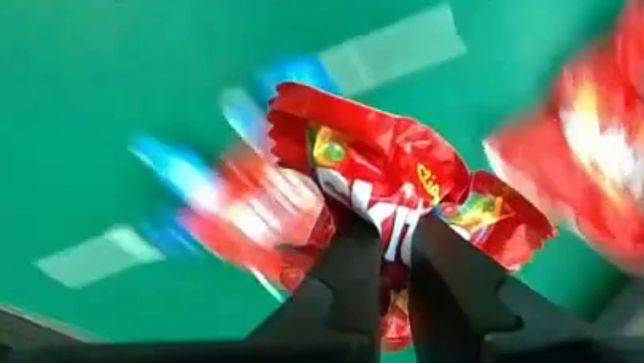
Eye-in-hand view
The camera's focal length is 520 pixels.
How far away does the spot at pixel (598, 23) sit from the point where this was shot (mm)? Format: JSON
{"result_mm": 191}
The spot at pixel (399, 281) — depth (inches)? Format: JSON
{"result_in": 3.8}
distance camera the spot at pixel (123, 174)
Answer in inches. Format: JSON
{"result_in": 9.1}
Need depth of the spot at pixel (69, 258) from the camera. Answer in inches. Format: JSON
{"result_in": 10.0}
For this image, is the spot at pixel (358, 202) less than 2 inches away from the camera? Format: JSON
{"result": false}
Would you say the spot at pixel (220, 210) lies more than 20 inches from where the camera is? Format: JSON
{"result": false}
